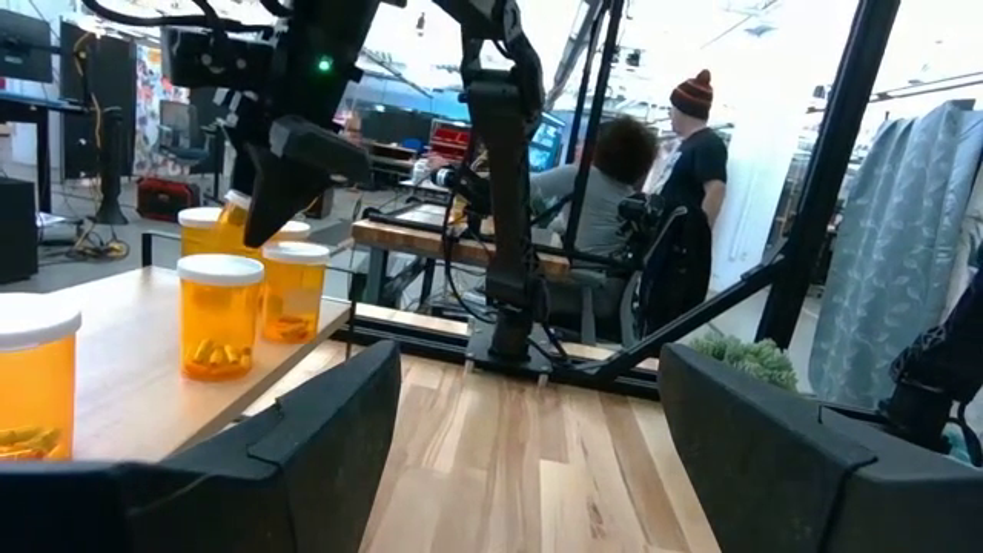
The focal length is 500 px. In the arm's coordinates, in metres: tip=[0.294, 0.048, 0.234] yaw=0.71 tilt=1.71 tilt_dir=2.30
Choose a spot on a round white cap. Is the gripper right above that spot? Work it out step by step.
Round white cap: pixel (287, 252)
Going straight down, the gripper lands: below the image
Gap right in the image ≈ -0.146 m
Gap up in the image ≈ 0.228 m
Image right, in the arm's axes = (cos(yaw), sin(yaw)) = (cos(0.71), sin(0.71)) = (0.758, 0.652)
Image up, in the arm's axes = (-sin(yaw), cos(yaw)) = (-0.652, 0.758)
Move = gap right × image right + gap up × image up = -0.146 × (0.758, 0.652) + 0.228 × (-0.652, 0.758) = (-0.259, 0.078) m
Target = tip + move = (0.294, 0.048) + (-0.259, 0.078) = (0.035, 0.126) m
Distance to move = √((-0.259)² + 0.078²) = 0.270 m
Lined up (within 0.02 m)? 0.270 ≥ 0.02, so no
